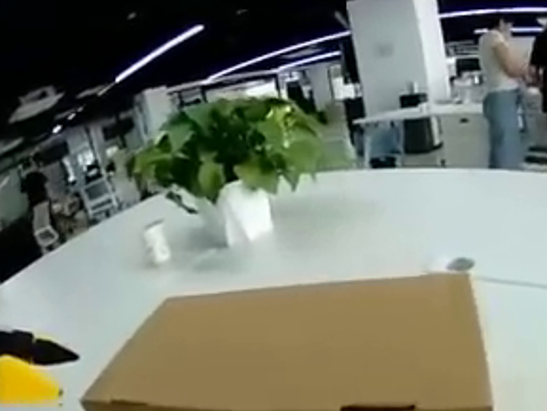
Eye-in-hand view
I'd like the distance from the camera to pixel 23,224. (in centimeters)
245.5 centimeters
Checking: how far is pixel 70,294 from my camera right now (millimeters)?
851 millimeters
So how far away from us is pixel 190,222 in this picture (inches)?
44.9 inches
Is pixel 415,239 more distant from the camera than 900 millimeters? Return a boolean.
False
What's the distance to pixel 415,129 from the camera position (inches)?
181.5 inches
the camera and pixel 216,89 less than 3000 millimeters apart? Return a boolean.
False
